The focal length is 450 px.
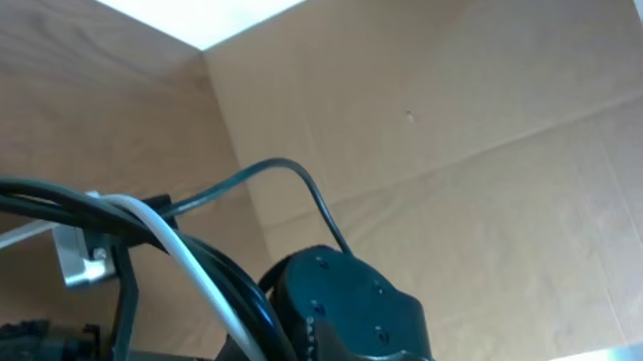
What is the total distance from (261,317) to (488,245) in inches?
33.37

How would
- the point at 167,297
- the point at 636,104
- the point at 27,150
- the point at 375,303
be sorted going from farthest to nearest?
the point at 636,104, the point at 167,297, the point at 27,150, the point at 375,303

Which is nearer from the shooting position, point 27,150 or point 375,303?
point 375,303

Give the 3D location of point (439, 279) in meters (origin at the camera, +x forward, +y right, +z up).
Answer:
(0.884, 0.225, -0.191)

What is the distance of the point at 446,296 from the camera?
2.893 ft

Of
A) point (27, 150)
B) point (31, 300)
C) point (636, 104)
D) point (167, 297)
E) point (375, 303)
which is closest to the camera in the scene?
point (375, 303)

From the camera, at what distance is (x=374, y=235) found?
2.987 feet

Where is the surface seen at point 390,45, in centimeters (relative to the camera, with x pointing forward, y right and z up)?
(89.1, 13.3, 26.3)

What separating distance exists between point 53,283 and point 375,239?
61.1cm

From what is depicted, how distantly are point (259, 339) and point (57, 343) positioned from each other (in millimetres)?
131

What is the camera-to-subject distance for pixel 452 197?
34.48 inches

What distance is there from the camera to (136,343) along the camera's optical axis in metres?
0.505

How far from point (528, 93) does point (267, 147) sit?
508mm

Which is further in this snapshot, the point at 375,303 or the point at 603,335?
the point at 603,335

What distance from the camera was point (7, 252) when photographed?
0.390 meters

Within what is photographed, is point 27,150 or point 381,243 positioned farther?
point 381,243

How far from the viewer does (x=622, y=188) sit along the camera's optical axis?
2.673 feet

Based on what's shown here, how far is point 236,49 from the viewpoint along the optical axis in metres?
0.963

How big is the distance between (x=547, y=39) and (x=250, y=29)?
571 mm

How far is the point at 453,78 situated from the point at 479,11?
128 millimetres

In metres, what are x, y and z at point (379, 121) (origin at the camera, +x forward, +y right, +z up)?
(0.900, 0.112, 0.116)

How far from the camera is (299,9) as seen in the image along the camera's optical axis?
931 millimetres

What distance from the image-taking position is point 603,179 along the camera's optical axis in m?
0.820
